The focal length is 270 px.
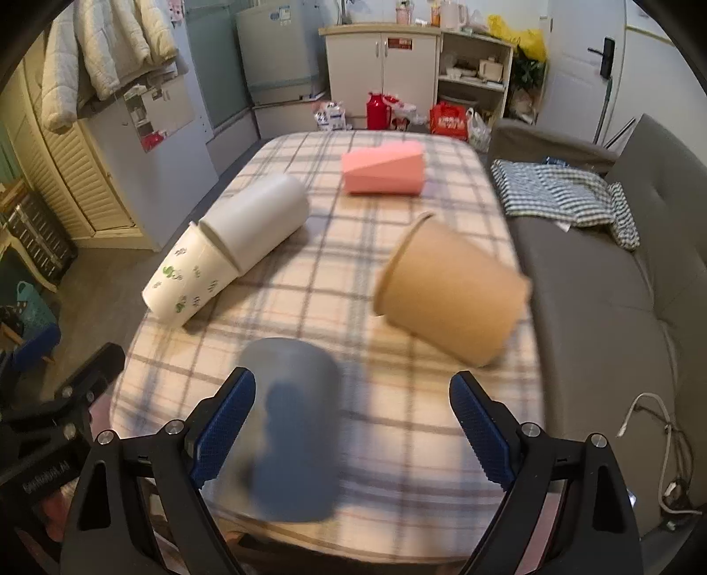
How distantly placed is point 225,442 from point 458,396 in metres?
0.089

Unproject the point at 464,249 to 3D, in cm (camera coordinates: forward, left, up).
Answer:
(16.2, -7.0, 3.0)

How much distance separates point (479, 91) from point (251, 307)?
6.802 ft

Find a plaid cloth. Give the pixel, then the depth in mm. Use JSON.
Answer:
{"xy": [390, 457], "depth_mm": 164}

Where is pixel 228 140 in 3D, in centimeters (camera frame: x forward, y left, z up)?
(142.7, 81.4, 102.2)

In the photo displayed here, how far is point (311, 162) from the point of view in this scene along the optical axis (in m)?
0.391

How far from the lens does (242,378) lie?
0.103 meters

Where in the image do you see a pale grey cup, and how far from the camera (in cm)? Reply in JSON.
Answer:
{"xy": [261, 221], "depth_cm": 23.3}

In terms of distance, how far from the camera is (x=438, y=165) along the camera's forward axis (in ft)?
1.214

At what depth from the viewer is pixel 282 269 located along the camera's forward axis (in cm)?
26.6

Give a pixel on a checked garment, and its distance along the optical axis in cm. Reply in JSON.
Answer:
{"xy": [570, 195], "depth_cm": 59.1}

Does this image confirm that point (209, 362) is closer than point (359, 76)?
Yes

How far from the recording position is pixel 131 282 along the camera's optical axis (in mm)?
987

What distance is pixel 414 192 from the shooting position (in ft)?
1.044

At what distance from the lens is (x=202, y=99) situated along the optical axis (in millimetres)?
1071

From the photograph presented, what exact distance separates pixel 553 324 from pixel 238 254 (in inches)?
21.80

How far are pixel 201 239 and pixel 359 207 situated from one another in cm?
18.8

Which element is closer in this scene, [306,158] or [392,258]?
[392,258]

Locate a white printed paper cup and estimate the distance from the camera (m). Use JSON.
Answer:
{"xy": [186, 283], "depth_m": 0.199}

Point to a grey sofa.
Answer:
[619, 310]

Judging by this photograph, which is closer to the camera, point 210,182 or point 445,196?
point 445,196

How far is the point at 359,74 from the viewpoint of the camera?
1.327 meters

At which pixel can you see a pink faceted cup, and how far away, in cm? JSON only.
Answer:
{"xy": [385, 175], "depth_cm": 29.4}
